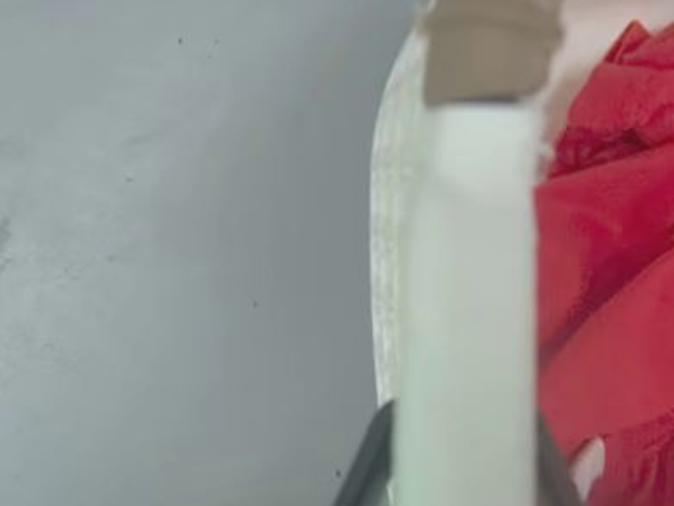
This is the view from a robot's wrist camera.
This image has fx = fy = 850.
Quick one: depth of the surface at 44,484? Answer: Approximately 40.9 centimetres
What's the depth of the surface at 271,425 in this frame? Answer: Approximately 40.0 centimetres
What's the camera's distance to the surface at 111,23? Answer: Approximately 39.4 centimetres
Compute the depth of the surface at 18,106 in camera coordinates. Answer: Approximately 39.4 centimetres
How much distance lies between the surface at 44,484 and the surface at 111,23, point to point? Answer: Approximately 20.8 centimetres
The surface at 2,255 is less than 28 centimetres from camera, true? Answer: No
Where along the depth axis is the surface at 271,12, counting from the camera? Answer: Approximately 39.6 centimetres
